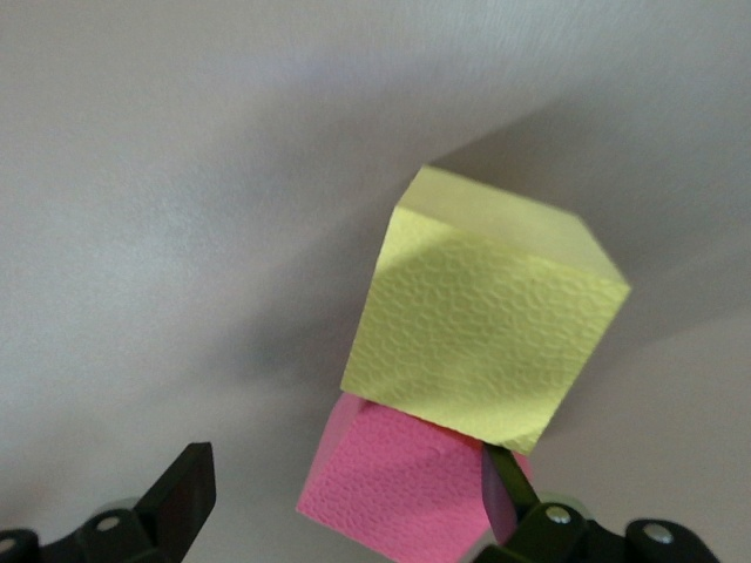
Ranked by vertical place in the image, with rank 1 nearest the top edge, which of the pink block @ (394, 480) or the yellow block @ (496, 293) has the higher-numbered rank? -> the pink block
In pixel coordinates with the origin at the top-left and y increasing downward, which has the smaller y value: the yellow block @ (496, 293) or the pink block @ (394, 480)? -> the yellow block
